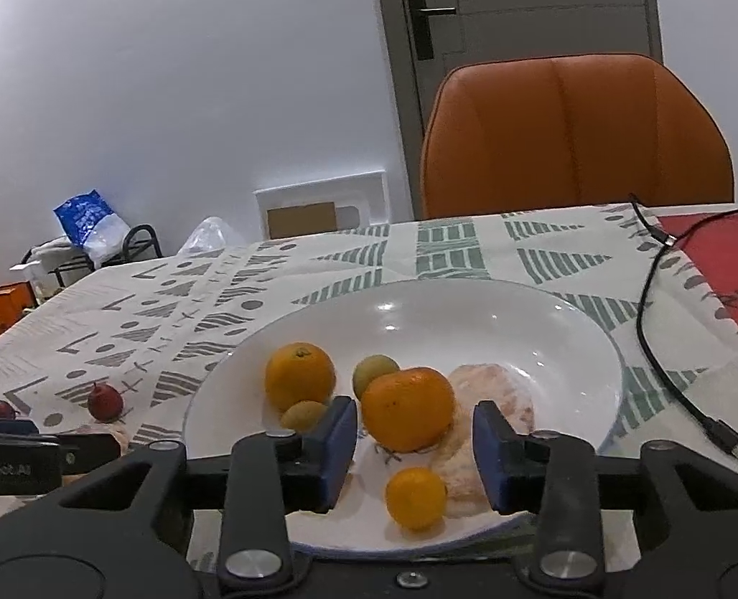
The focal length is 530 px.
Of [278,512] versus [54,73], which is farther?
[54,73]

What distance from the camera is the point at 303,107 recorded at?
1.741 metres

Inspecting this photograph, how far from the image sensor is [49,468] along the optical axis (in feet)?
0.599

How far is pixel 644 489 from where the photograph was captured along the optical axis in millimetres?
76

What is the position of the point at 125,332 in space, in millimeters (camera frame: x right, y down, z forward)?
(-222, 31, 454)

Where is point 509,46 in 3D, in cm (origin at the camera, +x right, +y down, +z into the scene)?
(44.0, -81.4, 154.5)

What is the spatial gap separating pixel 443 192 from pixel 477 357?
0.464m

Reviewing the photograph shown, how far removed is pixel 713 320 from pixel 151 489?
31.3 centimetres

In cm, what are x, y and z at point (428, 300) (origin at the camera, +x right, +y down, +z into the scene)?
(3.7, 0.0, 33.2)

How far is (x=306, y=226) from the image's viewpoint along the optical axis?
1.862 meters

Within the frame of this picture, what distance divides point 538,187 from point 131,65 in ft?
5.513

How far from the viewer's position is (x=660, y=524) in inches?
2.52

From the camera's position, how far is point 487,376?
0.262 metres

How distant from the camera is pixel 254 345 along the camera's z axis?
0.314 metres

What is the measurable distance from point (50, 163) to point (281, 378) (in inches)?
88.50

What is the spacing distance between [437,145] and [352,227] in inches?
44.93

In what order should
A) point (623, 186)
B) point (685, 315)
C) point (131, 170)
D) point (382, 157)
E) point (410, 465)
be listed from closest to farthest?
point (410, 465)
point (685, 315)
point (623, 186)
point (382, 157)
point (131, 170)

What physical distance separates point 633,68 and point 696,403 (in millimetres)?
704

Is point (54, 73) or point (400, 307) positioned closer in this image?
point (400, 307)

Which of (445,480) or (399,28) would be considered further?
(399,28)

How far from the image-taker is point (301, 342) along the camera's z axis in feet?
1.069

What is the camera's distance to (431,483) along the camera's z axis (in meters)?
0.203

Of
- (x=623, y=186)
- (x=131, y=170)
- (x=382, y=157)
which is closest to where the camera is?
(x=623, y=186)
